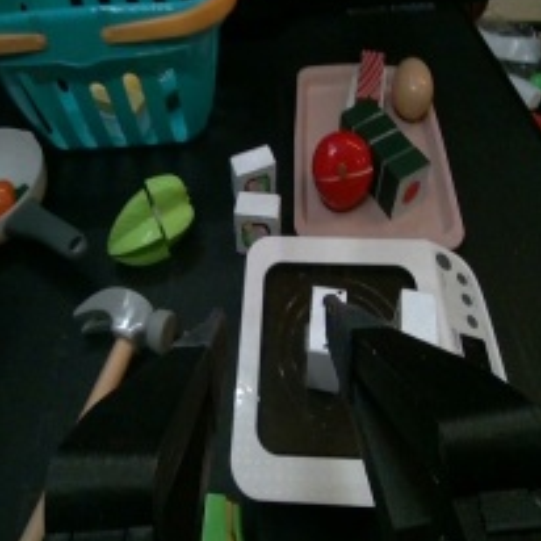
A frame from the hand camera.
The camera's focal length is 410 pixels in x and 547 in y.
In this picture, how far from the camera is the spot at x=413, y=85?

37 cm or so.

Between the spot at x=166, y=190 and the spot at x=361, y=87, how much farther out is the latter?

Roughly 6 cm.

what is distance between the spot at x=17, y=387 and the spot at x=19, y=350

2 cm or so.

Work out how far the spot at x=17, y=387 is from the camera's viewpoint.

I'd say 29 cm.

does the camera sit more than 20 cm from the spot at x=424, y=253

Yes.

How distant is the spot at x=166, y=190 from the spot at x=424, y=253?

20 cm

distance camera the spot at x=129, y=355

It's roughly 29 cm from the lens.

